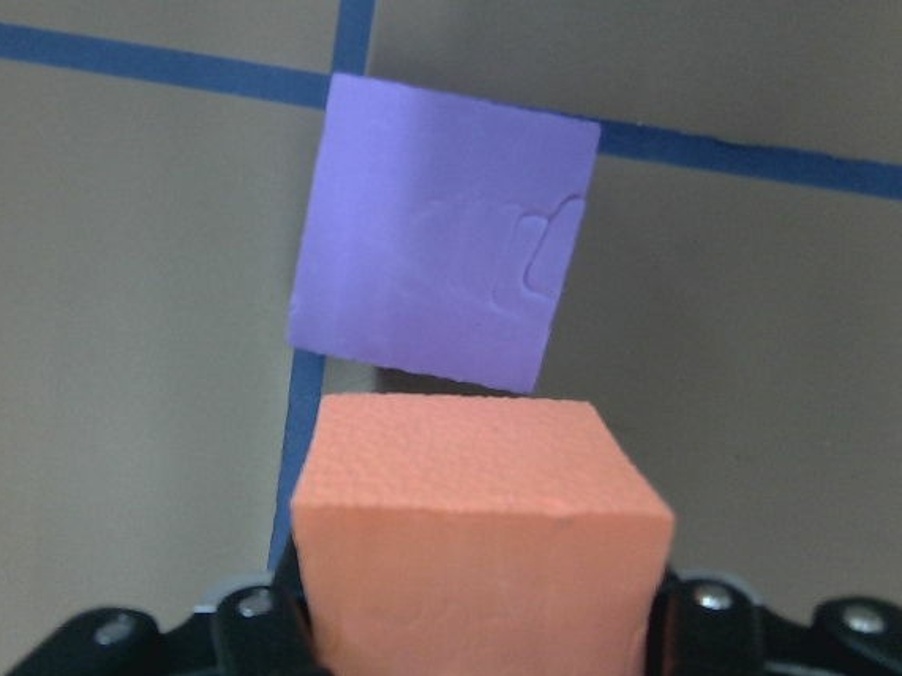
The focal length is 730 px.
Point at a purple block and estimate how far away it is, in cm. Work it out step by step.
Position in the image: (447, 202)
Edge pixels: (413, 372), (467, 98)
Size in the image = sqrt((467 - 413)^2 + (372 - 98)^2) = 279 px
True size: about 5.7 cm
Distance = focal length * true size / size in the image = 730 * 5.7 / 279 = 14.9 cm
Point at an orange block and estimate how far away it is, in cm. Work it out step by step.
Position in the image: (482, 539)
Edge pixels: (300, 563), (664, 563)
Size in the image = 664 - 300 = 364 px
True size: about 5.5 cm
Distance = focal length * true size / size in the image = 730 * 5.5 / 364 = 11.0 cm
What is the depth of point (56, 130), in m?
0.216
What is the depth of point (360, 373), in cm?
22.3
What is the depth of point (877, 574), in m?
0.224
